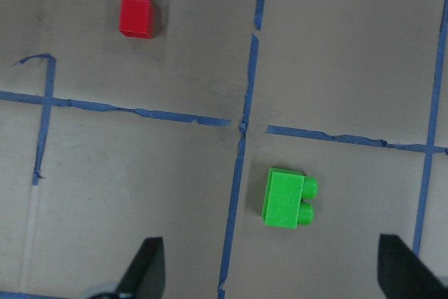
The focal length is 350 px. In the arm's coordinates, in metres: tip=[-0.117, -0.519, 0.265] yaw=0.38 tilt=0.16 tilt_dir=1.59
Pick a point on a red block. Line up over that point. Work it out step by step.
Red block: at (137, 18)
Where the gripper would land: (241, 173)
Offset right in the picture ≈ -0.114 m
Offset up in the picture ≈ 0.182 m
Picture right, in the arm's axes = (cos(yaw), sin(yaw)) = (cos(0.38), sin(0.38)) = (0.929, 0.371)
Picture up, in the arm's axes = (-sin(yaw), cos(yaw)) = (-0.371, 0.929)
Move = offset right × picture right + offset up × picture up = -0.114 × (0.929, 0.371) + 0.182 × (-0.371, 0.929) = (-0.173, 0.127) m
Goal = tip + move = (-0.117, -0.519) + (-0.173, 0.127) = (-0.290, -0.392) m
Length of the move = √((-0.173)² + 0.127²) = 0.215 m
Lined up already (within 0.02 m)? 0.215 ≥ 0.02, so no
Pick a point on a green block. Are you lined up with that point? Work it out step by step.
Green block: at (284, 210)
Where the gripper would land: (241, 173)
Offset right in the picture ≈ 0.047 m
Offset up in the picture ≈ -0.039 m
Picture right, in the arm's axes = (cos(yaw), sin(yaw)) = (cos(0.38), sin(0.38)) = (0.929, 0.371)
Picture up, in the arm's axes = (-sin(yaw), cos(yaw)) = (-0.371, 0.929)
Move = offset right × picture right + offset up × picture up = 0.047 × (0.929, 0.371) + (-0.039) × (-0.371, 0.929) = (0.058, -0.019) m
Goal = tip + move = (-0.117, -0.519) + (0.058, -0.019) = (-0.059, -0.538) m
Length of the move = √(0.058² + (-0.019)²) = 0.061 m
Lined up (within 0.02 m)? 0.061 ≥ 0.02, so no
